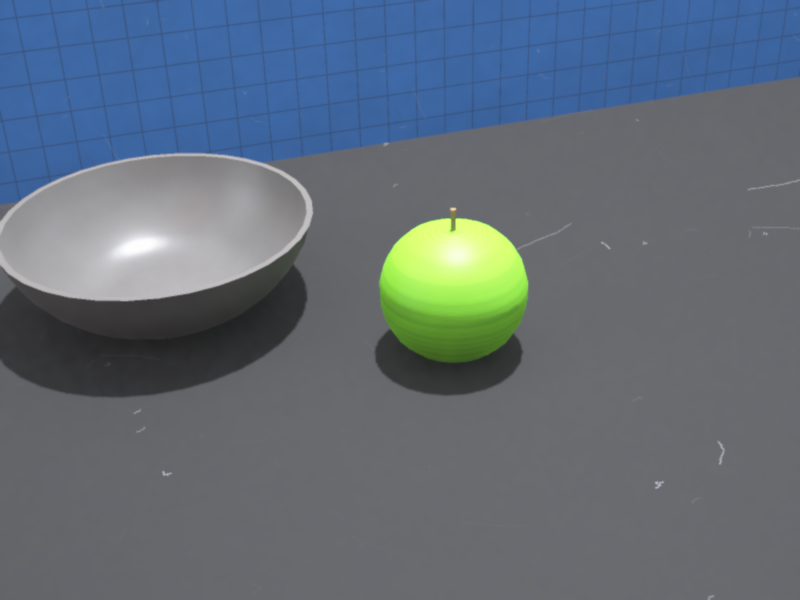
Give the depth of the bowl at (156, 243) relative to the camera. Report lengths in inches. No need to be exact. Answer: 24 inches.
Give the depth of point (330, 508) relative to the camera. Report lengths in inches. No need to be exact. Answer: 17 inches.
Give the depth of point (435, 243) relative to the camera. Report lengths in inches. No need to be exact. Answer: 19 inches.
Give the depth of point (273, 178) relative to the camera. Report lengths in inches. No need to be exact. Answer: 23 inches.
